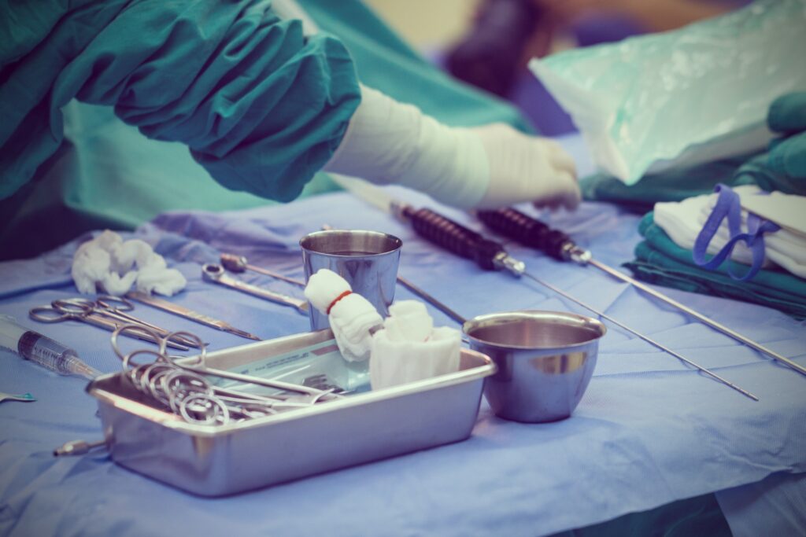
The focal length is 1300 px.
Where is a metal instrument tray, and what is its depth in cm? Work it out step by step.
Location: (287, 430)
Endpoints: (106, 443), (477, 407)
Span in the image = √((477 − 106)² + (443 − 407)²) = 373 px
True span ≈ 20.2 cm
Distance = focal length × true span / span in the image = 1300 × 20.2 / 373 = 70.4 cm
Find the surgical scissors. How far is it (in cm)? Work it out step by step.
Location: (201, 391)
Endpoints: (115, 354), (341, 397)
Span in the image = √((341 − 115)² + (397 − 354)²) = 230 px
True span ≈ 12.7 cm
Distance = focal length × true span / span in the image = 1300 × 12.7 / 230 = 71.8 cm
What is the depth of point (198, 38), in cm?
91.7
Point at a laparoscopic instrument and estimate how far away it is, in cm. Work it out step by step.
Location: (489, 256)
Endpoints: (337, 175), (756, 398)
Span in the image = √((756 − 337)² + (398 − 175)²) = 475 px
True span ≈ 39.4 cm
Distance = focal length × true span / span in the image = 1300 × 39.4 / 475 = 107.8 cm
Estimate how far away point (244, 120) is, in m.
0.955
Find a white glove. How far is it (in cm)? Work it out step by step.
Location: (453, 159)
Endpoints: (344, 134), (576, 185)
Span in the image = √((576 − 344)² + (185 − 134)²) = 238 px
True span ≈ 19.7 cm
Distance = focal length × true span / span in the image = 1300 × 19.7 / 238 = 107.6 cm
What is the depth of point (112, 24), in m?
0.909
